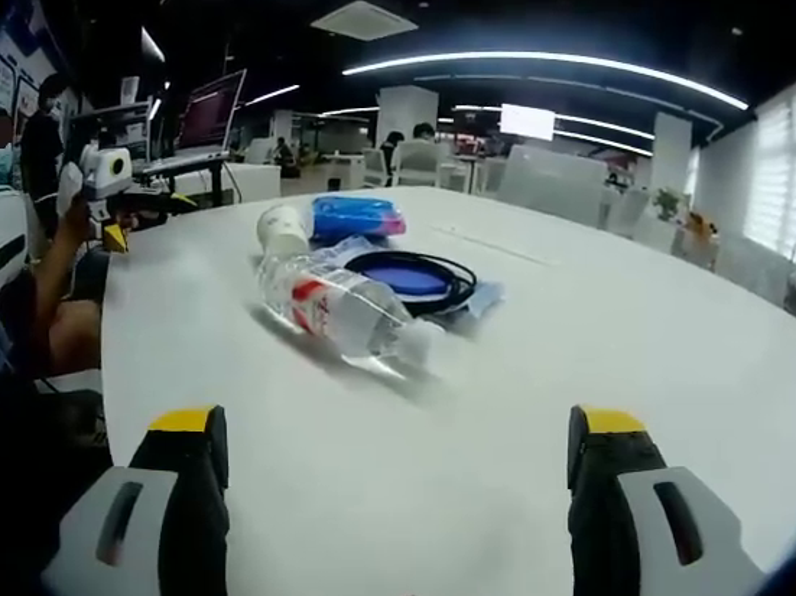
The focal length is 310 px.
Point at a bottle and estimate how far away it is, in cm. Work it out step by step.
Pixel: (350, 309)
Opposite edges: (328, 340), (362, 275)
Size in the image = √((362 - 328)² + (340 - 275)²) = 73 px
True size ≈ 5.4 cm
Distance = focal length × true size / size in the image = 310 × 5.4 / 73 = 22.9 cm
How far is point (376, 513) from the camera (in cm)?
11.6
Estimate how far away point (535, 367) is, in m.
0.23
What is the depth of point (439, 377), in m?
0.21
